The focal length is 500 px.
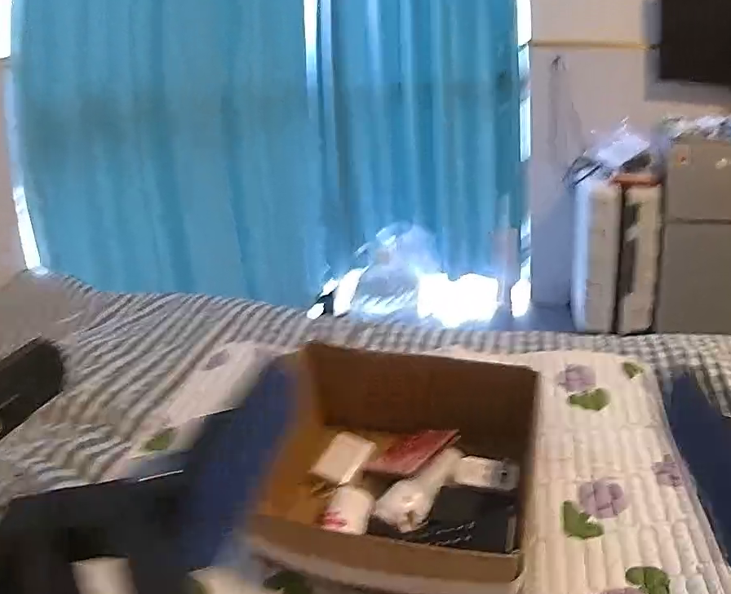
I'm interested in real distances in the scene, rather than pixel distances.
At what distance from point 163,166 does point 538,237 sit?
1.56 meters

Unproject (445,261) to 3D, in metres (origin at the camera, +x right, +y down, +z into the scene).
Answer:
(0.381, -0.168, 2.371)

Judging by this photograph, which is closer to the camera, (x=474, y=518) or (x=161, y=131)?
(x=474, y=518)

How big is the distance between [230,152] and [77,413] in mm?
1312

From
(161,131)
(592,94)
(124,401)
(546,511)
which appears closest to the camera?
(546,511)

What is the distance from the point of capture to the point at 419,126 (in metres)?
2.17

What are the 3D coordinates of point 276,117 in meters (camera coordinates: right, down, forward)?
(-0.376, -0.689, 1.894)

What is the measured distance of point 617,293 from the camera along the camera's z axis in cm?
168.8

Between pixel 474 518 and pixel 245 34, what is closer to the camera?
pixel 474 518

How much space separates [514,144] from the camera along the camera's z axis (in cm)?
206.3

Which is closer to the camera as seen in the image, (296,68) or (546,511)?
(546,511)

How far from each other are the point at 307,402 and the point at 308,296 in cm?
182.3

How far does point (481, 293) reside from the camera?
2.36 metres

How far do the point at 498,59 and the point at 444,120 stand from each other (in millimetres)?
364

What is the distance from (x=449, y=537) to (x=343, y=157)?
216.6 centimetres

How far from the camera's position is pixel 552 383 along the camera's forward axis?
0.52 m

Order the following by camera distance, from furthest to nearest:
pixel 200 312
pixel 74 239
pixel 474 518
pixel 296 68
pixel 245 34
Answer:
pixel 296 68
pixel 245 34
pixel 74 239
pixel 200 312
pixel 474 518

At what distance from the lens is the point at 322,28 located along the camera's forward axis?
2090 millimetres

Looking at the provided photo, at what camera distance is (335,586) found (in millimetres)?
377

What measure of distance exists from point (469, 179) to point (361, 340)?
1.71 meters

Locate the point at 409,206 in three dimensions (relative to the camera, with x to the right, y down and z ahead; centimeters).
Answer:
(20.6, -42.2, 233.5)

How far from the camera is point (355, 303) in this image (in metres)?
1.75

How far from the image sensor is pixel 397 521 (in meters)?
0.38
